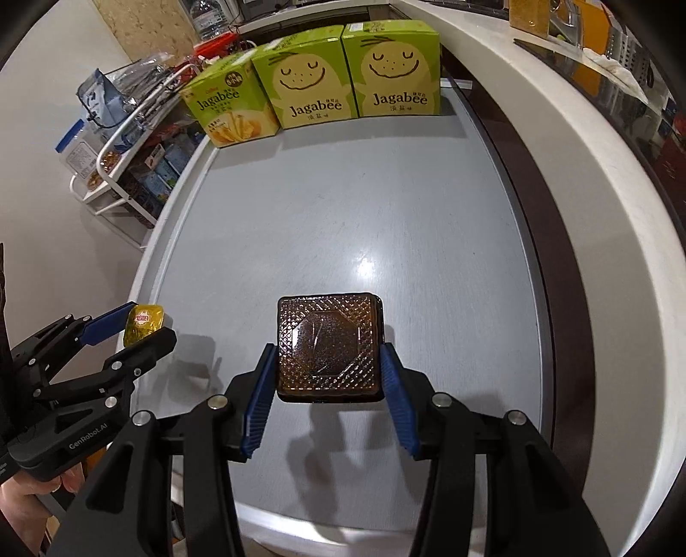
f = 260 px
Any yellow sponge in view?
no
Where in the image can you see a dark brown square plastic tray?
x=329, y=347
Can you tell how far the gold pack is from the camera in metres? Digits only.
0.149
